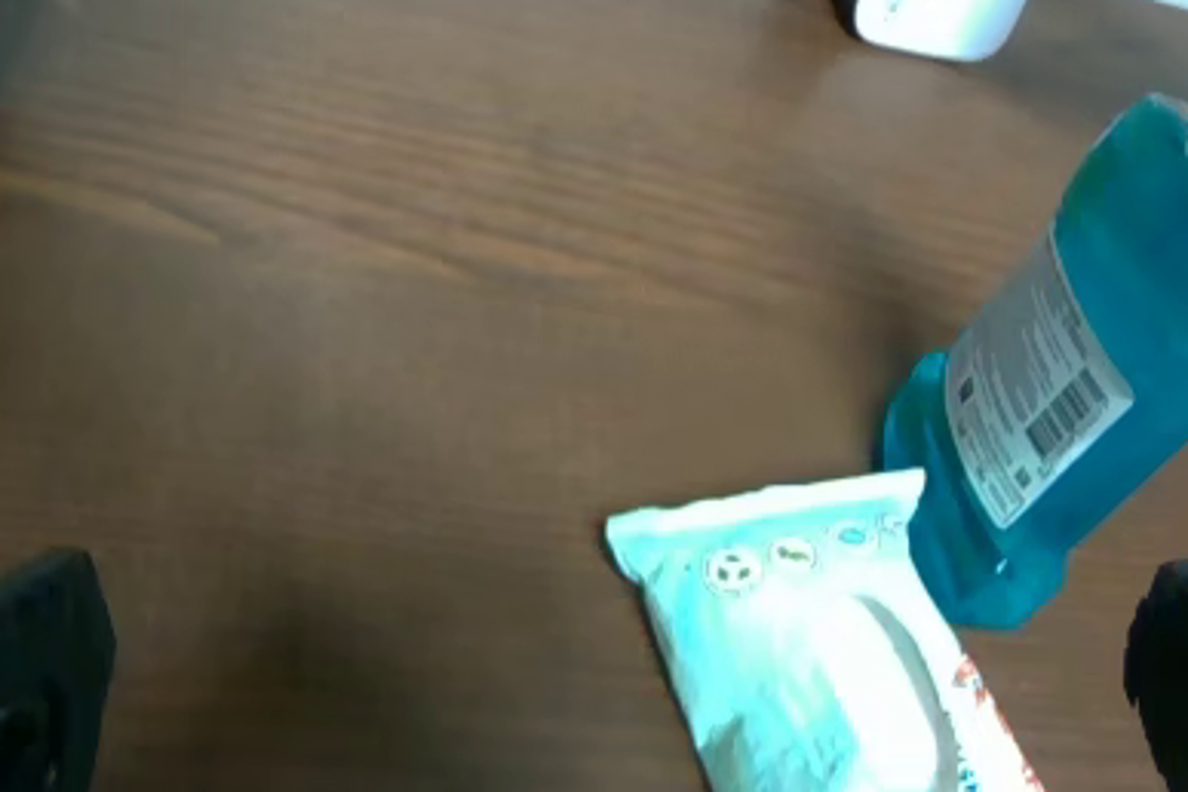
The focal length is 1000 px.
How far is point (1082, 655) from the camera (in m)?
0.276
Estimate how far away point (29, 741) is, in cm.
7.7
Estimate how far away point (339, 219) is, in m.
0.307
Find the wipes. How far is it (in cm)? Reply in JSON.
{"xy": [839, 667], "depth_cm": 21.3}
